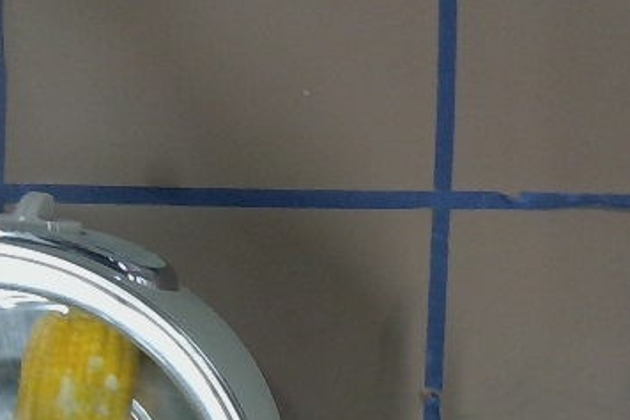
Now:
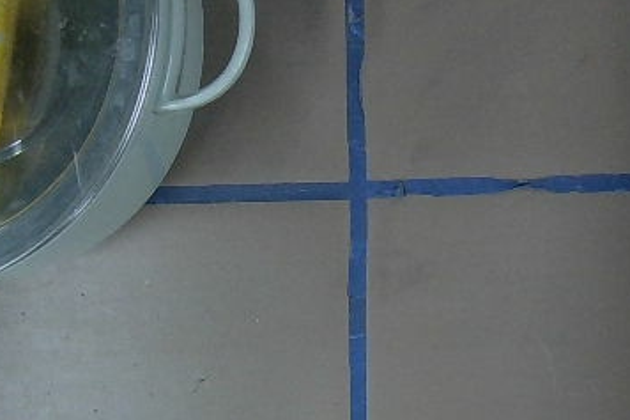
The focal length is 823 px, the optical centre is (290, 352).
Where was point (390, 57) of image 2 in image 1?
out of view
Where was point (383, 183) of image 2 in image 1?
out of view
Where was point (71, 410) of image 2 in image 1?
out of view
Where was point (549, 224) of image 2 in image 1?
out of view
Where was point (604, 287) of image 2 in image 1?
out of view
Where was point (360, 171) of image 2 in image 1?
out of view
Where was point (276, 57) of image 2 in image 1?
out of view
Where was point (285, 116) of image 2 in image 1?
out of view
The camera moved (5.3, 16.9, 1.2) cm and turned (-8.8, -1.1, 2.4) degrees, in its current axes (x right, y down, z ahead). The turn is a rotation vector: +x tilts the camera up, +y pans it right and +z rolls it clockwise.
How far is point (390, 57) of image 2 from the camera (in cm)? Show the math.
Match in image 1: out of view, so can't triangulate
Estimated depth ≈ 44.8 cm
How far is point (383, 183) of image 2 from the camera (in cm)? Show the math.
Match in image 1: out of view, so can't triangulate
Estimated depth ≈ 46.3 cm
